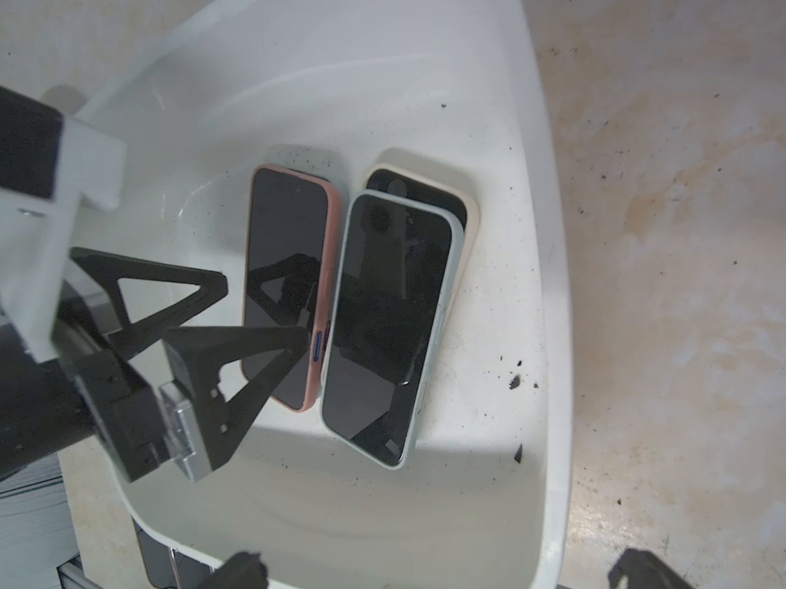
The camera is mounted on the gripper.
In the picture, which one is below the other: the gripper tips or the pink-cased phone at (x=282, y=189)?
the gripper tips

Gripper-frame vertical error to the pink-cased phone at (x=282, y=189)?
2.4 in up

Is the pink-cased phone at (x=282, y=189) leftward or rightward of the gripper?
left

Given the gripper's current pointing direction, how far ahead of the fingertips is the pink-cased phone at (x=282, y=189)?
7.6 in

